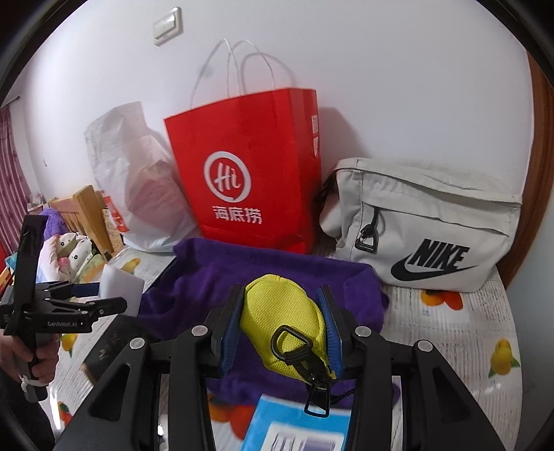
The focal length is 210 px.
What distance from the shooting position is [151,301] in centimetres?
29.0

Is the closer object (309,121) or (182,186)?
(309,121)

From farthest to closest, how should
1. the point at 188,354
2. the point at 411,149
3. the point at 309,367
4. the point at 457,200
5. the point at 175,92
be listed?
the point at 175,92
the point at 411,149
the point at 457,200
the point at 309,367
the point at 188,354

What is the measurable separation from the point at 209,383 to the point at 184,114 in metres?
0.37

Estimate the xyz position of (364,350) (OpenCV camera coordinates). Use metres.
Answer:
(0.030, 0.041, 0.065)

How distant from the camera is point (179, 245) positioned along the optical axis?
0.38 meters

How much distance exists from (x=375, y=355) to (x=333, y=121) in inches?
14.22

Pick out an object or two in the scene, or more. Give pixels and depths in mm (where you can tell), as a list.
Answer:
- yellow mesh pouch [280, 312]
- wooden headboard [86, 211]
- purple towel [261, 271]
- grey Nike bag [429, 229]: 231 mm

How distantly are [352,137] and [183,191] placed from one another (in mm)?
360

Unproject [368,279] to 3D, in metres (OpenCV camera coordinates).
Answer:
(0.119, 0.058, 0.269)

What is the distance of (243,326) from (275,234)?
0.25m

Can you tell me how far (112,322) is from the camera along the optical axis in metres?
0.21

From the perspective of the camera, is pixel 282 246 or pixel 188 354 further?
pixel 282 246

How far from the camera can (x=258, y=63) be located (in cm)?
29.2

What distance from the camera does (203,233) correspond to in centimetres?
42.3

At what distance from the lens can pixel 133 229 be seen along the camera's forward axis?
36.2 cm

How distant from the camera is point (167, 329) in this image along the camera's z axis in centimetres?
26.7

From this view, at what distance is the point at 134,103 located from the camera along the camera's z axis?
26.5 centimetres
